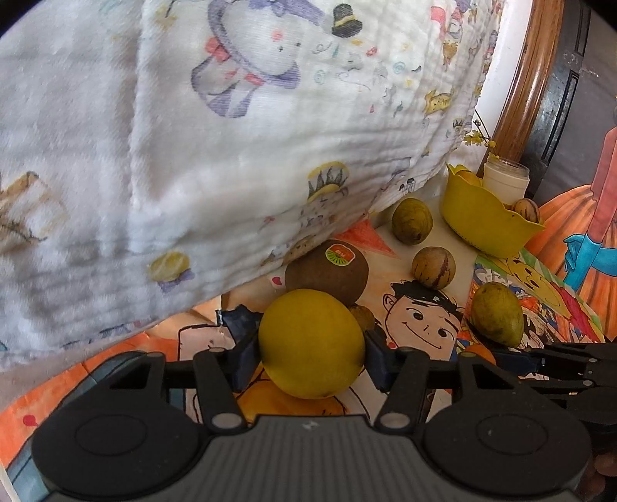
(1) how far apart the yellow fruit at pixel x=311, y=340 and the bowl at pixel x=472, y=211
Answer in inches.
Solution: 15.1
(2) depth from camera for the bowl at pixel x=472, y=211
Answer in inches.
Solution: 15.2
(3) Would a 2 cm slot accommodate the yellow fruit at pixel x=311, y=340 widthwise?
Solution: no
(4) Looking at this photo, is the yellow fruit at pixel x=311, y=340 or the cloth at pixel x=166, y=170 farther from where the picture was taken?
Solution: yellow fruit
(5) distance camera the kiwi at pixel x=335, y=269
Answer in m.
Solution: 0.183
